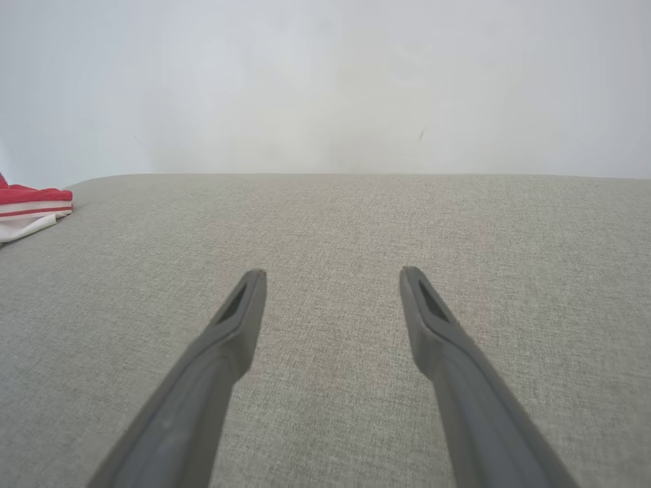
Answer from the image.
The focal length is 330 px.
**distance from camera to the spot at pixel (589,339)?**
0.146 m

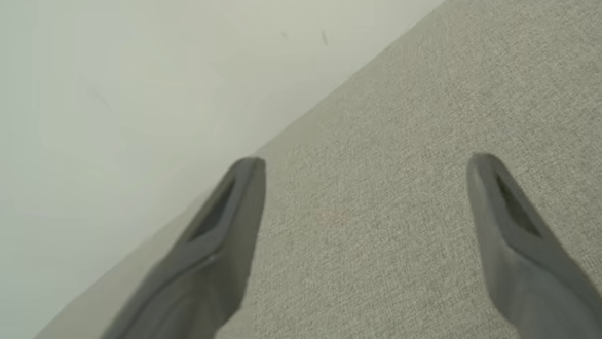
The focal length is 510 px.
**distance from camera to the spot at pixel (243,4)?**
0.610 m

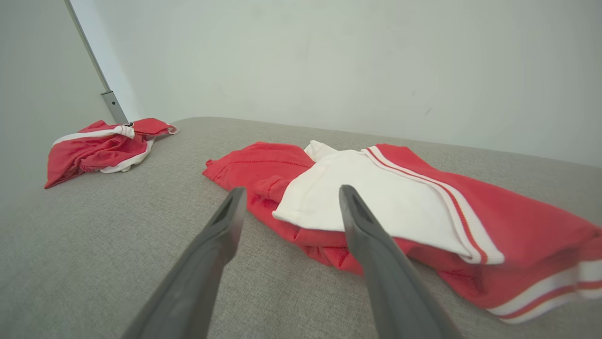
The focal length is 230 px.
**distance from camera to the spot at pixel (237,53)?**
0.623 m

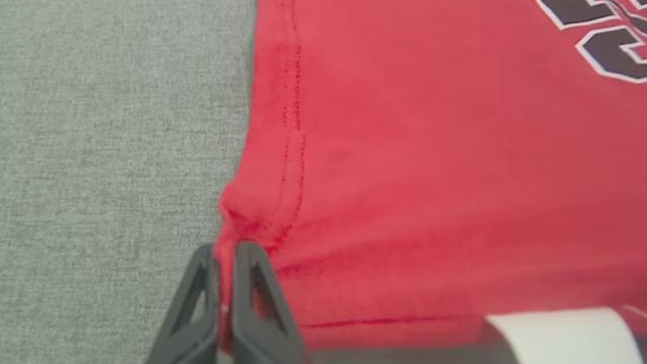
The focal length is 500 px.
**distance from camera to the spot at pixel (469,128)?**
0.197 m

